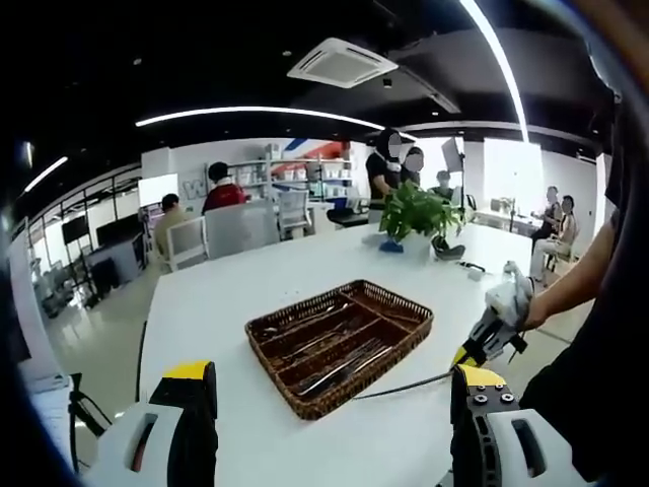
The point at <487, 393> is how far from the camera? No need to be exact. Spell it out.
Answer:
six centimetres
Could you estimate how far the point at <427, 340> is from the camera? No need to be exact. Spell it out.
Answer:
forty-two centimetres
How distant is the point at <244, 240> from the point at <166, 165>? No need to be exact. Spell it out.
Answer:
three hundred eighty-two centimetres
